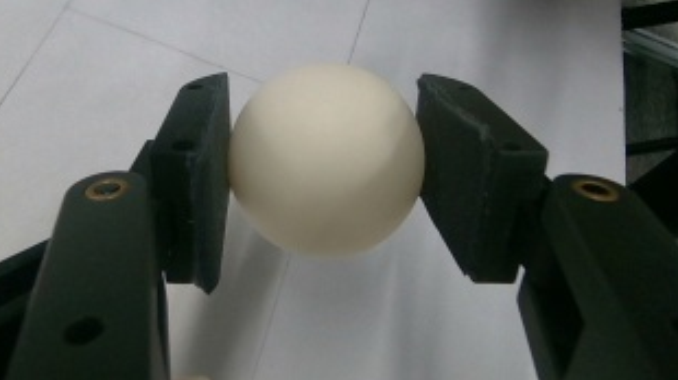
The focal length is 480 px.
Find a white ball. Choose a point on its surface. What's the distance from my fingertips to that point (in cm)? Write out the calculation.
Where the fingertips would meet: pixel (313, 134), depth: about 10.8 cm
White ball: pixel (326, 149), depth: about 7.5 cm
Forward = object depth - fingertip depth = 7.5 - 10.8 = -3.3 cm
Right of the fingertips: about 0.1 cm
Down from the fingertips: about 0.4 cm
Total distance = sqrt(forward^2 + right^2 + down^2) = sqrt((-3.3)^2 + 0.1^2 + 0.4^2) = 3.3 cm
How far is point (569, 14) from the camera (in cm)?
20.0
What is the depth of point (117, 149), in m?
0.137
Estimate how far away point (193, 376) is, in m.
0.117
